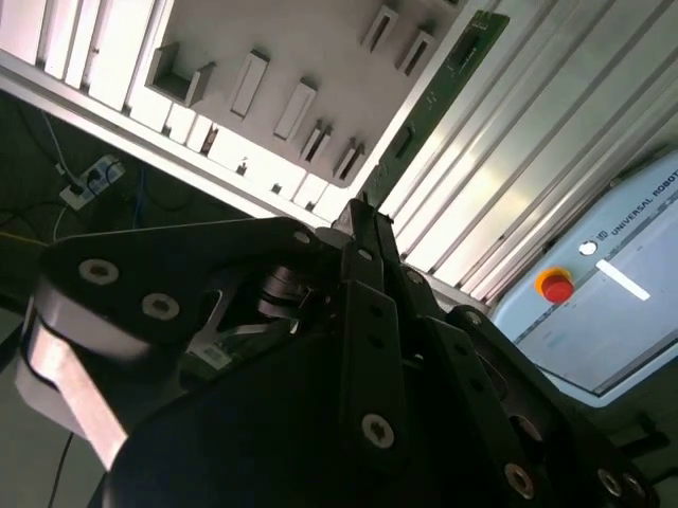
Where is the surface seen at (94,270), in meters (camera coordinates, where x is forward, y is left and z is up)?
(0.073, 0.043, -0.003)

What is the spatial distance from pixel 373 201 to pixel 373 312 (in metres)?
0.082

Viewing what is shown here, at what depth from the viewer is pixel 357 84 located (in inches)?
14.59

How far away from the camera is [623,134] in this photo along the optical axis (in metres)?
0.396

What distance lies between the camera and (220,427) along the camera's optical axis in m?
0.061

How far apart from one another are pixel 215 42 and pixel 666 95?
15.92 inches

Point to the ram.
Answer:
(434, 101)

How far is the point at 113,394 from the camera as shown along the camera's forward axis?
6.7 centimetres

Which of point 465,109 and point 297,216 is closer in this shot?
point 465,109

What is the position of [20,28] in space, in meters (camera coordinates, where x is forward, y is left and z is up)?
(0.361, 0.275, 0.194)

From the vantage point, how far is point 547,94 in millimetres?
378

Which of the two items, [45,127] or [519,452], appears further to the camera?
[45,127]

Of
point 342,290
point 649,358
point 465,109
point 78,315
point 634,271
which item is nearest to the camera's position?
point 78,315

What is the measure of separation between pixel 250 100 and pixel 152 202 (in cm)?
111.3

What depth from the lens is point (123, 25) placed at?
0.358 meters

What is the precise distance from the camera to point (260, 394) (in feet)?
0.226

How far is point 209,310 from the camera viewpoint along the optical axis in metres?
0.096

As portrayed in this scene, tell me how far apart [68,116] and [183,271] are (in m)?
0.411
